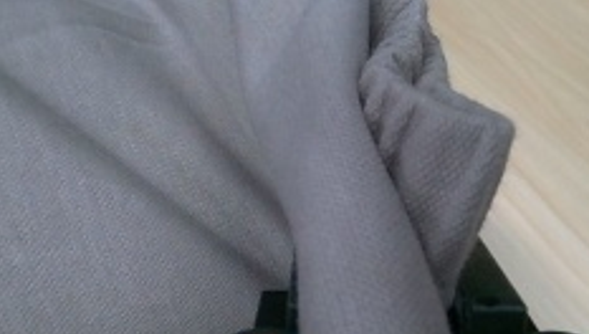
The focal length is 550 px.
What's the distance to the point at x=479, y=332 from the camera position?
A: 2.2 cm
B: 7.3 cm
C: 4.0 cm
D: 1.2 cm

B: 7.3 cm

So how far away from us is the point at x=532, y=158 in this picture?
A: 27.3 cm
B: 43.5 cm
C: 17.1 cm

A: 27.3 cm

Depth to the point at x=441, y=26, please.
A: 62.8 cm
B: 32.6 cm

B: 32.6 cm

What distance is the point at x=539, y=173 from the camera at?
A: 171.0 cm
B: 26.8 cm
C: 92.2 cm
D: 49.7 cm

B: 26.8 cm

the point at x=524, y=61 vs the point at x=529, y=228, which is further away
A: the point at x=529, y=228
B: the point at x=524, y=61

B: the point at x=524, y=61

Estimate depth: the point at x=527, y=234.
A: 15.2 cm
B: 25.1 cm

B: 25.1 cm

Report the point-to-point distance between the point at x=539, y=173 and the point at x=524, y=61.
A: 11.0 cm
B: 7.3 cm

B: 7.3 cm

